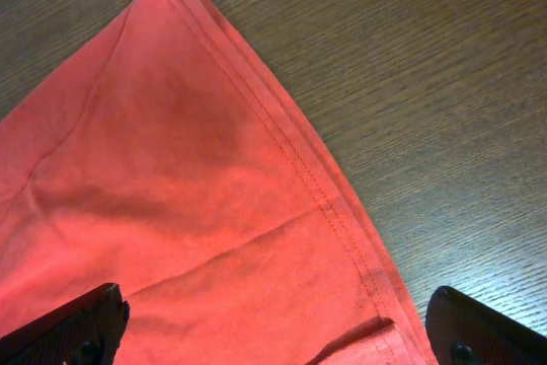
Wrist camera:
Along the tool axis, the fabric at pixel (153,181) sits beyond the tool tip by 0.110 m.
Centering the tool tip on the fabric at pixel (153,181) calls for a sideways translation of 0.075 m to the left.
